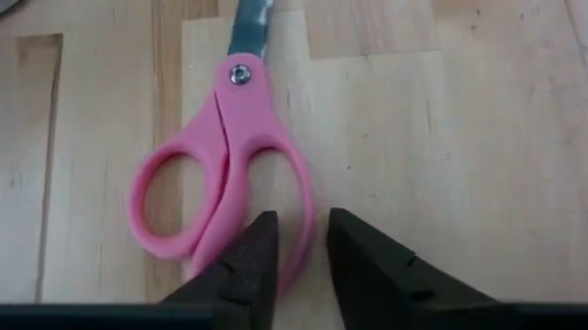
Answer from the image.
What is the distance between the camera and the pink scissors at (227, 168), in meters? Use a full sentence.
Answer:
The pink scissors at (227, 168) have a depth from the camera of 0.100 metres.
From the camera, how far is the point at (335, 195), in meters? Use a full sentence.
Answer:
The camera sees the point at (335, 195) at a depth of 0.100 metres.
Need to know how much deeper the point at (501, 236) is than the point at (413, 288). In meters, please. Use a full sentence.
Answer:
The point at (501, 236) is more remote from the camera than the point at (413, 288) by 0.034 metres.
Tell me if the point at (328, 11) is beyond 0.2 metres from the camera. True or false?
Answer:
False
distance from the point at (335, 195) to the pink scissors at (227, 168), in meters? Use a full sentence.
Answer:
The actual distance between the point at (335, 195) and the pink scissors at (227, 168) is close to 0.030 metres.
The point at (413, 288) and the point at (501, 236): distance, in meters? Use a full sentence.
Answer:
Taking depth into account, the point at (413, 288) and the point at (501, 236) are 0.048 metres apart.
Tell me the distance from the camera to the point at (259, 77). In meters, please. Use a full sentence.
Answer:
The point at (259, 77) appears at a camera distance of 0.104 metres.
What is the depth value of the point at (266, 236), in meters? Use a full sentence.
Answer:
The range from the camera to the point at (266, 236) is 0.086 metres.
